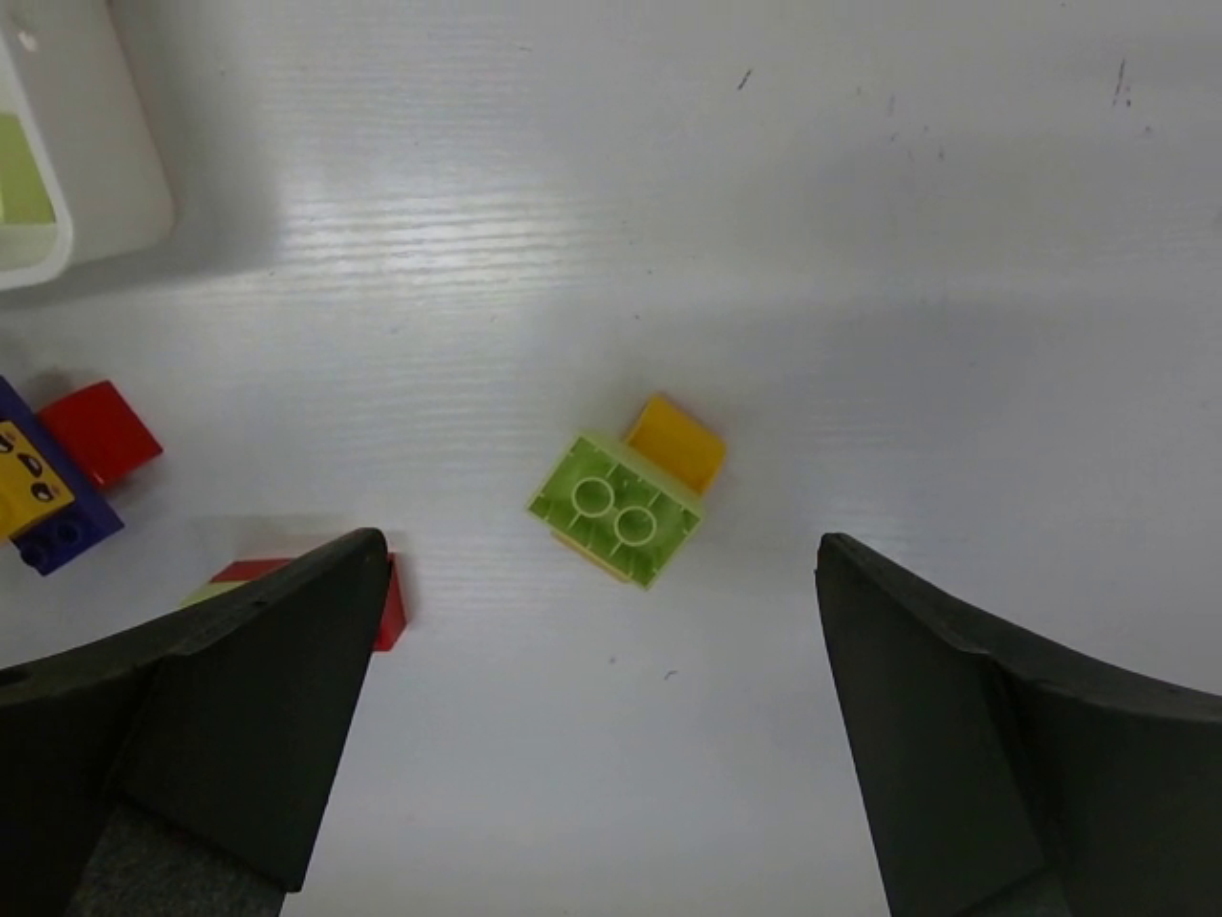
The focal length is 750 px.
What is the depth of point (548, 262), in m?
0.250
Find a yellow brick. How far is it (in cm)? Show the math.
Pixel: (669, 438)
Edges: (640, 417), (719, 471)
Apparent size = √((719 − 640)² + (471 − 417)²) = 96 px
Actual size ≈ 3.2 cm
Distance = focal length × actual size ÷ apparent size = 750 × 3.2 ÷ 96 = 25.0 cm
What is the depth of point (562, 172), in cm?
24.2
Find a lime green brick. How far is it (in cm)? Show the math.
Pixel: (608, 501)
Edges: (558, 466), (677, 550)
Apparent size = √((677 − 558)² + (550 − 466)²) = 146 px
Actual size ≈ 4.5 cm
Distance = focal length × actual size ÷ apparent size = 750 × 4.5 ÷ 146 = 23.1 cm
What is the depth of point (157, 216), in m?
0.236
